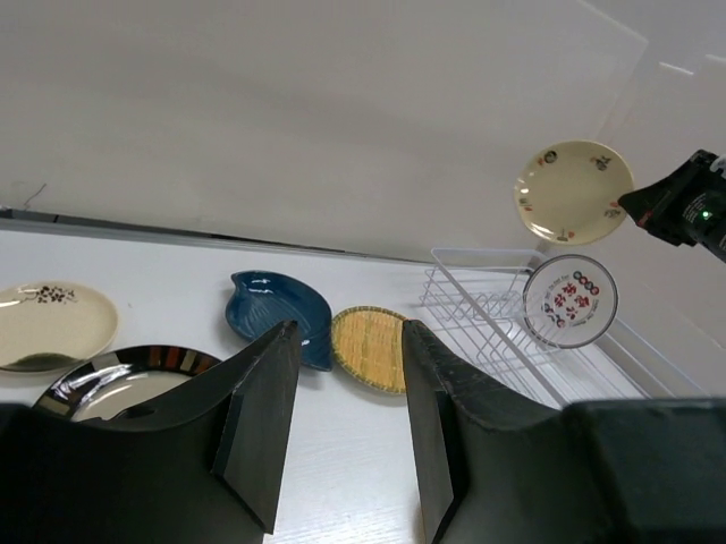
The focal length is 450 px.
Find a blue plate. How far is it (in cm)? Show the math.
Location: (266, 299)
Edge pixels: (235, 293), (330, 334)
Apparent size = √((330 - 235)² + (334 - 293)²) = 103 px
Real size ≈ 14.9 cm
Distance from the camera = focal length × real size / apparent size = 450 × 14.9 / 103 = 65.1 cm
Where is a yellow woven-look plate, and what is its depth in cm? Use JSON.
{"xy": [366, 331], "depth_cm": 70.1}
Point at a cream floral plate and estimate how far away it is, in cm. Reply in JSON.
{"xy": [57, 317], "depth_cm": 53.3}
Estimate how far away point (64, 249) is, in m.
0.64
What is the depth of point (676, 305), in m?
0.84
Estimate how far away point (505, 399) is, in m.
0.08
